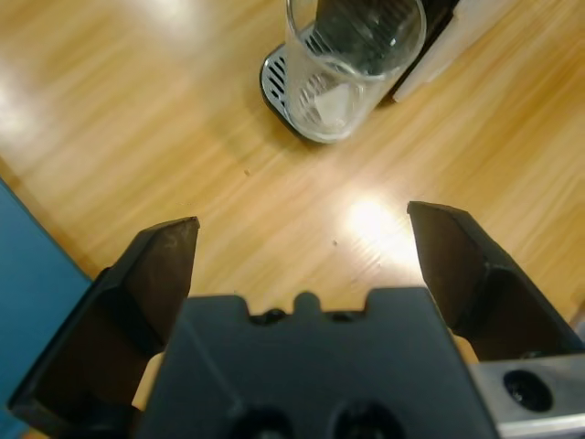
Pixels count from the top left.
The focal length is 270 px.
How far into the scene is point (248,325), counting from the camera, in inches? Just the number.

2.0

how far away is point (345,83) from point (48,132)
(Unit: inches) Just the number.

9.3

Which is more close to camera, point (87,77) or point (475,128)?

point (87,77)

